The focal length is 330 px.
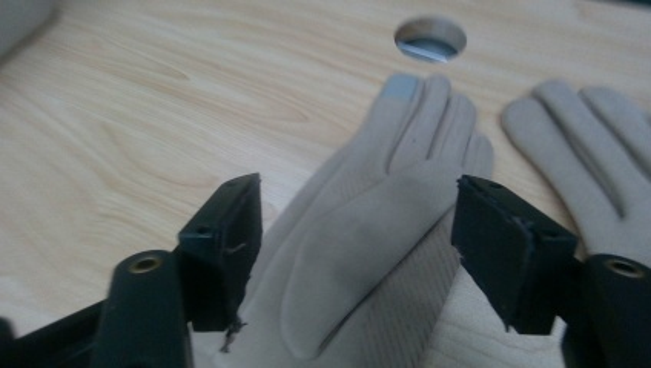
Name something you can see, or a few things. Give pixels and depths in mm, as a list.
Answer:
- beige glove (384, 230): 152 mm

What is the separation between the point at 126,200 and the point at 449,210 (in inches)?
6.81

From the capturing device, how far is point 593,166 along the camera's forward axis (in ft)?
0.519

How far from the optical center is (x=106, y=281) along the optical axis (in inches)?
6.50

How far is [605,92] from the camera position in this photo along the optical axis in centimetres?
18.2

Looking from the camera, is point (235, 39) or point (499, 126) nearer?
point (499, 126)

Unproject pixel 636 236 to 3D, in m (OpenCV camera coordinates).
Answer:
(0.130, 0.022, 0.139)

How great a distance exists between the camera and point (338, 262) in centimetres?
14.5

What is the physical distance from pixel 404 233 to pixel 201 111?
15.3cm

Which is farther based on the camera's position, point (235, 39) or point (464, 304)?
point (235, 39)

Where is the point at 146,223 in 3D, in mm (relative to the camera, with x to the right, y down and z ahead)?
(-96, 21, 180)

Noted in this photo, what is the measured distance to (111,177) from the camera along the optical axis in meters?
0.197

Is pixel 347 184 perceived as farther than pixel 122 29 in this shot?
No

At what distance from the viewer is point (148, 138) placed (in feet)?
0.689

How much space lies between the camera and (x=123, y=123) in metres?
0.218

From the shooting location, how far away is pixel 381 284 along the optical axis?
0.137 meters

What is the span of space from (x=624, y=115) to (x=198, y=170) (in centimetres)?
23.0

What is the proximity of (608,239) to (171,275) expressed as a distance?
16.9 cm
